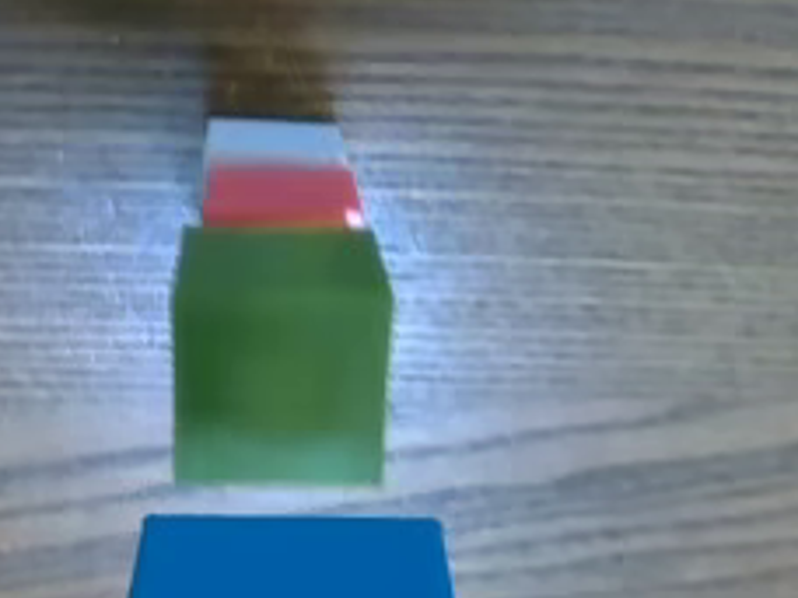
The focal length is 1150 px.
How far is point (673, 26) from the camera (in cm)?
22.2
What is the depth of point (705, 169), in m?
0.233
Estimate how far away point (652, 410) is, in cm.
25.4
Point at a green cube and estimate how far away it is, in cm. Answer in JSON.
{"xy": [281, 305], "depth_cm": 13.7}
